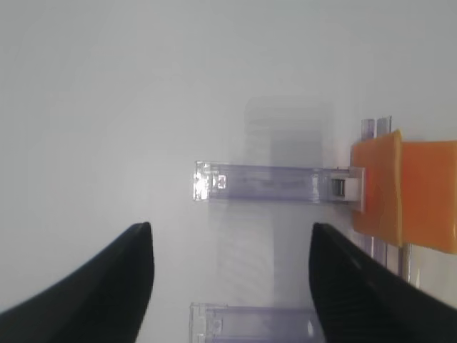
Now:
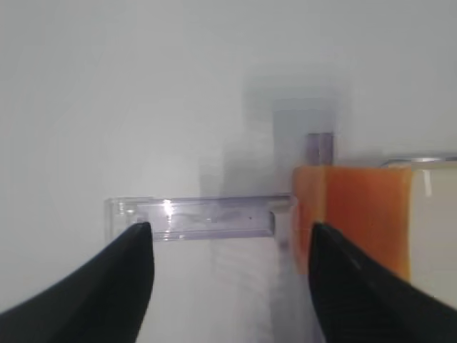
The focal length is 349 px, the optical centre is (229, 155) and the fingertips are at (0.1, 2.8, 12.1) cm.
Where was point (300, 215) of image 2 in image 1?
[366, 181]
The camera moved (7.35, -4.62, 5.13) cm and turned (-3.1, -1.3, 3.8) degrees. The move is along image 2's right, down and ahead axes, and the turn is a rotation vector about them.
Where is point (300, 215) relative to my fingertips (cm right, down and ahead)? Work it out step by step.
Match in image 1: (366, 181)
Lens distortion: small
With the camera's turn undone = (366, 181) rotated by (3.1, 1.3, -3.8) degrees = (376, 153)
Parallax in x = 376 - 300 = 76 px
Pixels from centre = 376 - 229 = 147 px
Depth = (focal length * move right - pixels from centre * move ahead) / parallax = (349 * 7.35 - 147 * 5.13) / 76 = (2565.15 - 754.11) / 76 = 1811.04 / 76 = 23.8 cm
Right of the camera = (x - centre x) * depth / focal length = (300 - 229) * 23.8 / 349 = 4.8 cm
Down from the camera = (y - centre y) * depth / focal length = (215 - 155) * 23.8 / 349 = 4.1 cm
From the fingertips = (right, down, depth) - fingertips = (4.8, 4.1, 23.8) - (0.1, 2.8, 12.1) = (4.7, 1.3, 11.7) cm
Is that point where the fingertips would close? no
